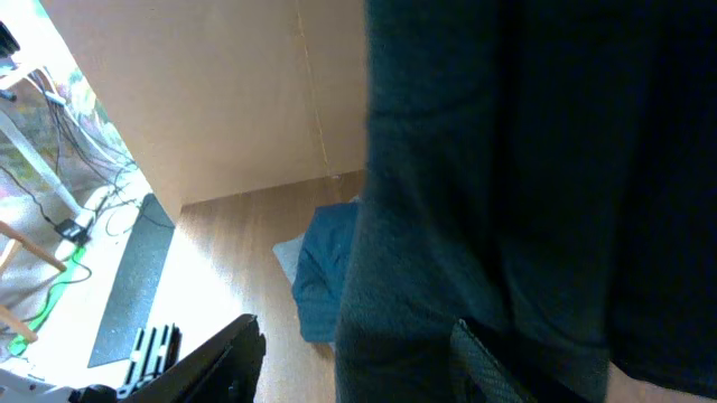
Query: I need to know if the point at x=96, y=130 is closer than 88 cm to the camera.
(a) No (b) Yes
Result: (a)
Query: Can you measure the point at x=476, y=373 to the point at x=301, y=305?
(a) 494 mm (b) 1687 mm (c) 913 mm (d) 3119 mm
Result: (a)
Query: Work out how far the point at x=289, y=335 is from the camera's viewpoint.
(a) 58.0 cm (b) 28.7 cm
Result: (a)
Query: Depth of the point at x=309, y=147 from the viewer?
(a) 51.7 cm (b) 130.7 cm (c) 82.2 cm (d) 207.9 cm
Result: (c)
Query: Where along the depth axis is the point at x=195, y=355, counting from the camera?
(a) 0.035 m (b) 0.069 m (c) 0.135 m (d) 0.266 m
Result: (b)
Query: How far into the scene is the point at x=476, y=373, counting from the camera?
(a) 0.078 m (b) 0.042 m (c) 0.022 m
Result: (a)
